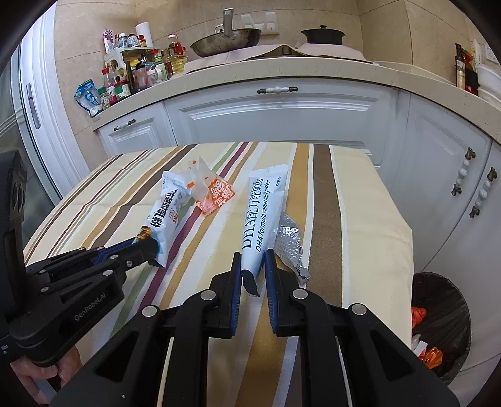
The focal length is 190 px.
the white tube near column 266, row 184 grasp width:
2.6 cm
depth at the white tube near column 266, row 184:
17.2 cm
